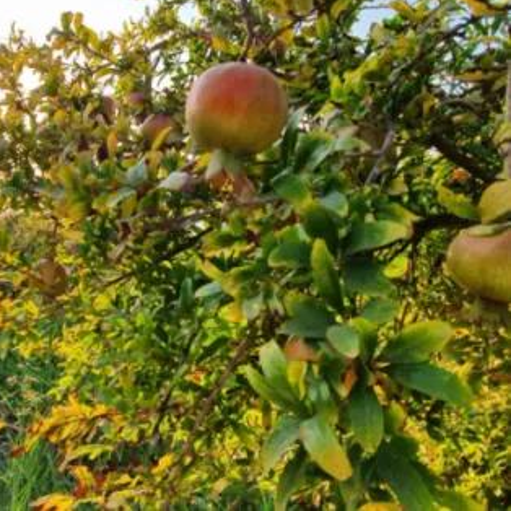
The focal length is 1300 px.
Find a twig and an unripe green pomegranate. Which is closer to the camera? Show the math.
Twig: pixel (160, 261), depth ≈ 130.4 cm
Unripe green pomegranate: pixel (236, 108), depth ≈ 98.4 cm
Comparison: 98.4 < 130.4
Closer: unripe green pomegranate
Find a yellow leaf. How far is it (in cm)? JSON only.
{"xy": [477, 2], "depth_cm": 106.8}
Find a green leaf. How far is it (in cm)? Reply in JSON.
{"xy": [432, 383], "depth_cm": 81.0}
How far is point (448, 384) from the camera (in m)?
0.807
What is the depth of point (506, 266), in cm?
90.9
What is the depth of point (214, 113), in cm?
99.2
